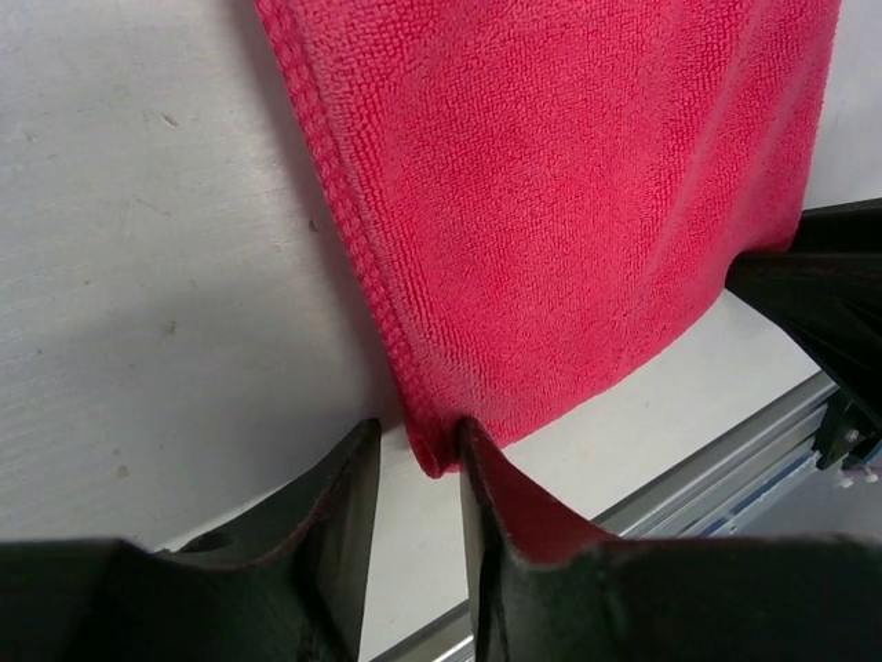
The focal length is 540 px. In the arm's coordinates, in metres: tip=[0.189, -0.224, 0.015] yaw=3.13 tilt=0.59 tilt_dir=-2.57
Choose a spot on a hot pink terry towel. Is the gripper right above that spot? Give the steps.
Hot pink terry towel: at (549, 173)
Spot straight below the gripper: (420, 424)
Gap right in the picture ≈ 0.035 m
Gap up in the picture ≈ 0.064 m
Picture right, in the arm's axes = (cos(yaw), sin(yaw)) = (cos(3.13), sin(3.13)) = (-1.000, 0.012)
Picture up, in the arm's axes = (-sin(yaw), cos(yaw)) = (-0.012, -1.000)
Move = gap right * picture right + gap up * picture up = 0.035 * (-1.000, 0.012) + 0.064 * (-0.012, -1.000) = (-0.036, -0.064) m
New position = tip + move = (0.189, -0.224) + (-0.036, -0.064) = (0.153, -0.288) m
Length of the move = sqrt((-0.036)^2 + (-0.064)^2) = 0.073 m
Lined up (within 0.02 m)? 0.073 >= 0.02, so no
